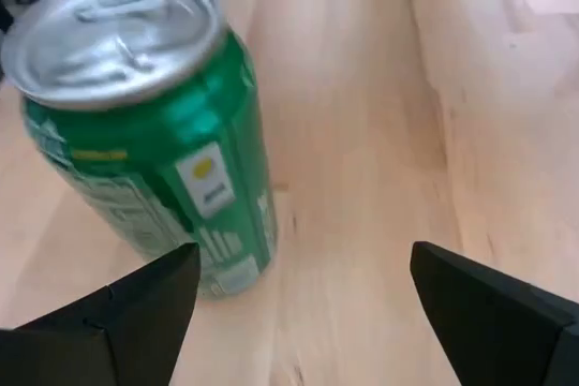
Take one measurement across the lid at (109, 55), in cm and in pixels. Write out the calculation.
True span ~ 5.5 cm
Endpoints: (2, 55), (209, 55)
Span in the image = 209 - 2 = 207 px
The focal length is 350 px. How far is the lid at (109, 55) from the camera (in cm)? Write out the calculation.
Distance = focal length * true span / span in the image = 350 * 5.5 / 207 = 9.3 cm
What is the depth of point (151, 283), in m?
0.076
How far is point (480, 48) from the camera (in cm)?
26.0
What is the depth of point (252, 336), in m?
0.162
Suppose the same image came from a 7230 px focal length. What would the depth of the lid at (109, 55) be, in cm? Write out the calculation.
Distance = focal length * true span / span in the image = 7230 * 5.5 / 207 = 192.1 cm
